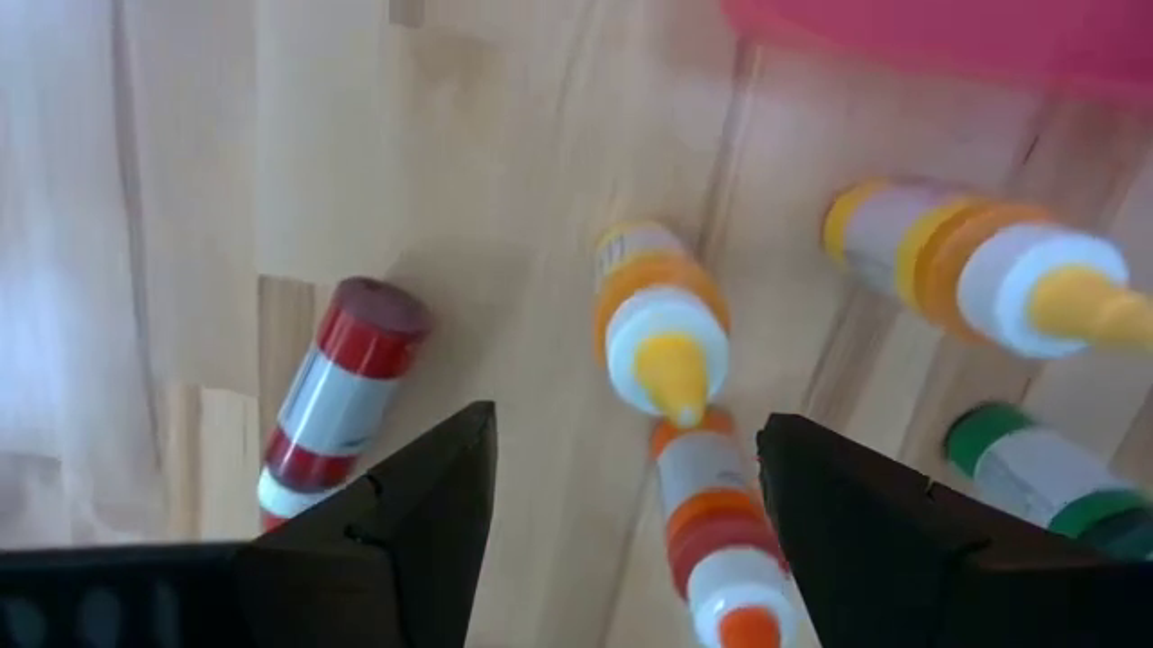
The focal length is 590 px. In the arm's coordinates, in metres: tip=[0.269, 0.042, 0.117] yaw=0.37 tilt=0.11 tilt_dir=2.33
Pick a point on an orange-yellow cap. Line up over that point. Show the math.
Orange-yellow cap: pixel (1087, 308)
Going straight down, the gripper lands at: (632, 398)
Offset right in the picture: about 0.089 m
Offset up in the picture: about 0.021 m
Picture right, in the arm's axes = (cos(yaw), sin(yaw)) = (cos(0.37), sin(0.37)) = (0.932, 0.362)
Picture up, in the arm's axes = (-sin(yaw), cos(yaw)) = (-0.362, 0.932)
Move = offset right * picture right + offset up * picture up = 0.089 * (0.932, 0.362) + 0.021 * (-0.362, 0.932) = (0.075, 0.052) m
Target = tip + move = (0.269, 0.042) + (0.075, 0.052) = (0.344, 0.094) m
Distance to move = sqrt(0.075^2 + 0.052^2) = 0.091 m
Lined up before moving (within 0.02 m)? 0.091 >= 0.02, so no
